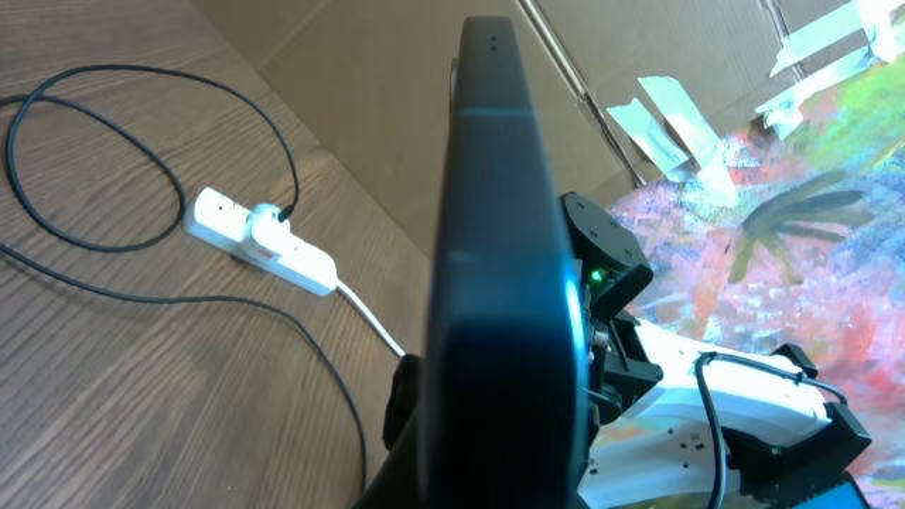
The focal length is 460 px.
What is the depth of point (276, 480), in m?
0.439
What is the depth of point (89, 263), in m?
0.401
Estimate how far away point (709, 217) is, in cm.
91.6
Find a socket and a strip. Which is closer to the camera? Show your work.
Socket: at (246, 232), depth ≈ 52.9 cm
Strip: at (665, 89), depth ≈ 78.8 cm
Comparison: 52.9 < 78.8
Closer: socket
